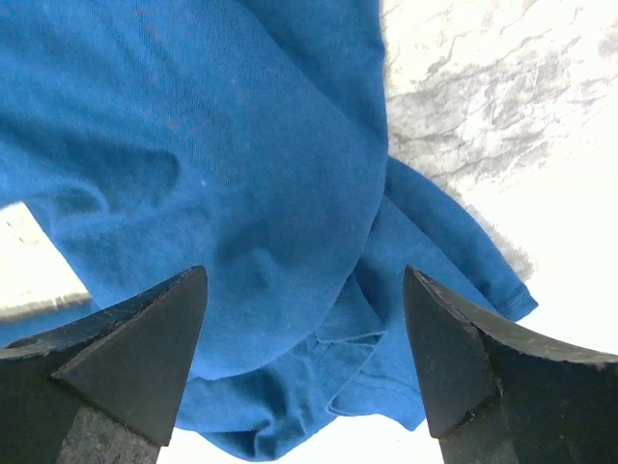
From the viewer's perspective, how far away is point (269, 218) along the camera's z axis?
15.7cm

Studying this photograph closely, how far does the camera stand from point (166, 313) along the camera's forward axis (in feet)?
0.359

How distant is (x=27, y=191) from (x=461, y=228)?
189 mm

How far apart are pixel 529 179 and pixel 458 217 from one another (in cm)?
4.0

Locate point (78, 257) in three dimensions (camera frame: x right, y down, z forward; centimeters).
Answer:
(-10.1, 1.2, 16.0)

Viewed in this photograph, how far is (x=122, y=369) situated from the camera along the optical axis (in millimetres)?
85

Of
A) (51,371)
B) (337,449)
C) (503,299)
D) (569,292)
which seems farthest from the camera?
(337,449)

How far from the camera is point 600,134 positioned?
17.4 centimetres

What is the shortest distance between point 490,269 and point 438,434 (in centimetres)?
10.9

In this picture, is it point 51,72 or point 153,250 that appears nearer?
point 51,72

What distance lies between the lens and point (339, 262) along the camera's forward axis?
6.18 inches

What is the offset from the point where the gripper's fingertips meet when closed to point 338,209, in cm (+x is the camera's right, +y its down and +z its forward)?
(1.4, -2.7, 0.5)

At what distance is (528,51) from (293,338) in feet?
0.525

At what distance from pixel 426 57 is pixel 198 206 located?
0.116 metres

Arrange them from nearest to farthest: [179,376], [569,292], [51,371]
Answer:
[51,371] < [179,376] < [569,292]

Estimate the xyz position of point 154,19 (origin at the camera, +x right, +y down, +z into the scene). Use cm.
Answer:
(-5.4, -7.0, 12.5)

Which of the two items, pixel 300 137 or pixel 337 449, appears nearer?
pixel 300 137

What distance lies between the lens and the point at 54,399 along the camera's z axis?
2.50 inches

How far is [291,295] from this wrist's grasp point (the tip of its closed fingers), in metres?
0.018

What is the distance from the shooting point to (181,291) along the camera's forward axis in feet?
0.399

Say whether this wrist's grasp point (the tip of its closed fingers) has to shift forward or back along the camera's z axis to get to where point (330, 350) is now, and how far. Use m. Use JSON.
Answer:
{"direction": "forward", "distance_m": 0.034}

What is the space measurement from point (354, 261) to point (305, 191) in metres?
0.035

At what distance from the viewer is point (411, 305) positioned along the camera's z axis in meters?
0.131

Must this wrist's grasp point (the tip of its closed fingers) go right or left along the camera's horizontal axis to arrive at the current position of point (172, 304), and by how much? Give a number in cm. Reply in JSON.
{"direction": "left", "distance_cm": 3.8}

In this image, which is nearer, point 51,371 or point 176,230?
point 51,371

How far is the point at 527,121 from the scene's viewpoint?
173 millimetres

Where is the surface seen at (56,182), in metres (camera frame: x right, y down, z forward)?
(-0.101, -0.019, 0.146)
